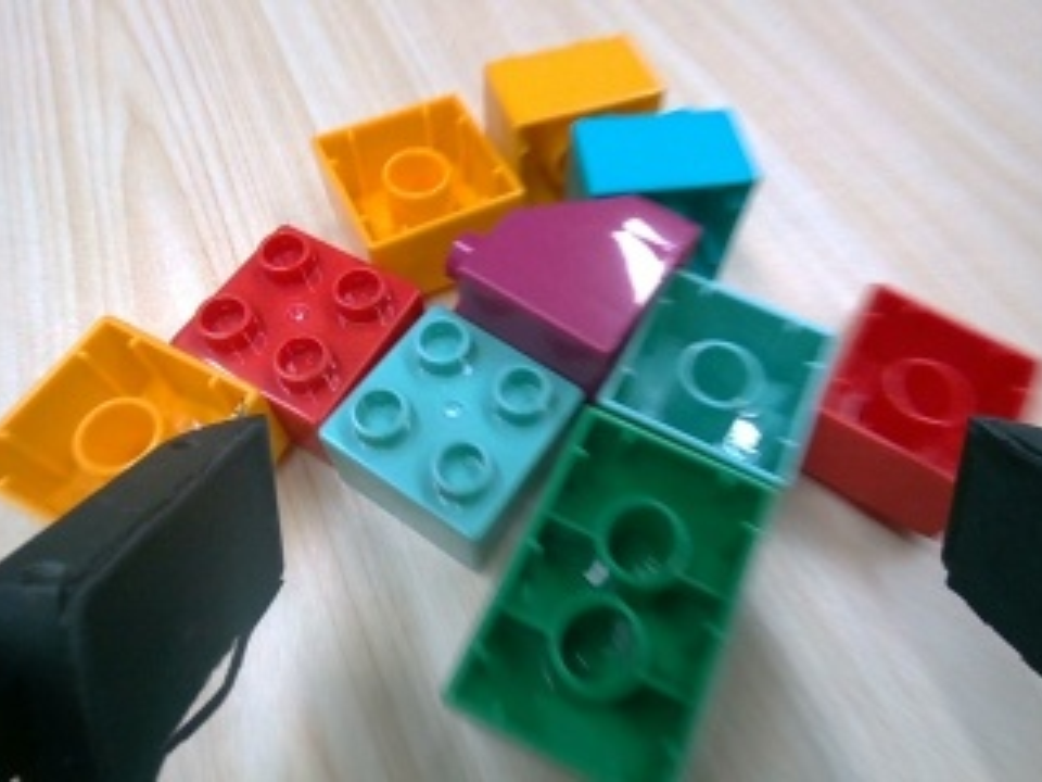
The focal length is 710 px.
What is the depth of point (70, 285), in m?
0.15
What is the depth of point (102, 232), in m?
0.15
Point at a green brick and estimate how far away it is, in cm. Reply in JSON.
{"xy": [626, 594], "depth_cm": 10.4}
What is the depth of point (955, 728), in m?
0.11
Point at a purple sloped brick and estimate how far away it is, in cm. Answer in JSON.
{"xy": [571, 278], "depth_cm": 11.6}
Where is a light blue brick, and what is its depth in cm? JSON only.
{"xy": [447, 428], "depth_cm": 11.5}
